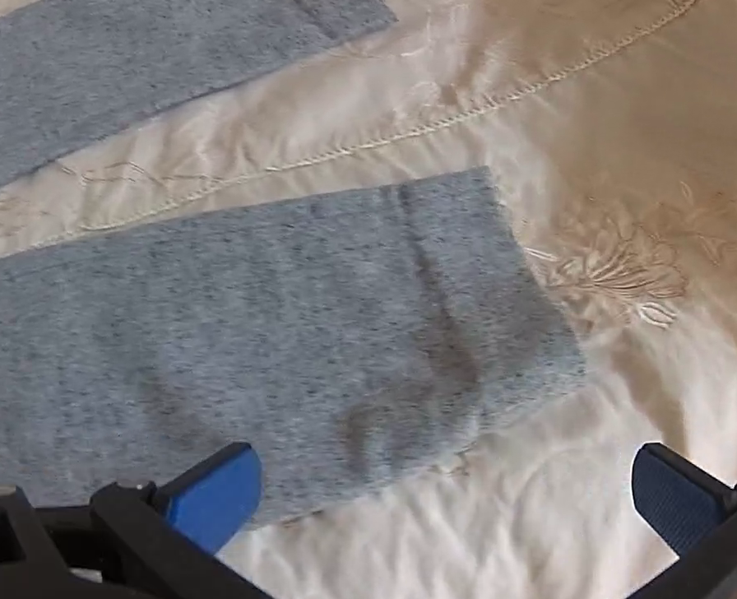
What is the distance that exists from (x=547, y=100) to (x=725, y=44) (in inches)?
4.56

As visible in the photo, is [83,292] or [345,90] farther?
[345,90]

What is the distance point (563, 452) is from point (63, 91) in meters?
0.326

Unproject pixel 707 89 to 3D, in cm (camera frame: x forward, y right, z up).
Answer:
(29.2, 18.8, 12.1)

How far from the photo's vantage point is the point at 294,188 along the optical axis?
28.5 cm

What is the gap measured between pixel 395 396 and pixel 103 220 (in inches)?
6.24

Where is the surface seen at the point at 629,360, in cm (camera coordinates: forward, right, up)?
(25.3, 11.5, -2.7)

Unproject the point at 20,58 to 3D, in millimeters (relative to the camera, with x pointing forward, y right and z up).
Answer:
(325, -228, 152)

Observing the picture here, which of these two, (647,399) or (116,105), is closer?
(647,399)

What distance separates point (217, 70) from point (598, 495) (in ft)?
0.946

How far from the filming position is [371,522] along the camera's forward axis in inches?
9.04

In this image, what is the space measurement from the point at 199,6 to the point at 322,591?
1.107 ft

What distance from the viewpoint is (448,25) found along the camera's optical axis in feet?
1.120

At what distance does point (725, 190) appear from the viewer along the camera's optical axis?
0.281m

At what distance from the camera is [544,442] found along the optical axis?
24.1 cm

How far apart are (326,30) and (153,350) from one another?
210mm

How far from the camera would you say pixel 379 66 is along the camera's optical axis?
1.063 ft

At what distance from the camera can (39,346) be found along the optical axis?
0.806 ft

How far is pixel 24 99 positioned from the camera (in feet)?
1.009

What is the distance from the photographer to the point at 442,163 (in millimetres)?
295

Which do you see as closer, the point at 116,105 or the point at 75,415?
the point at 75,415
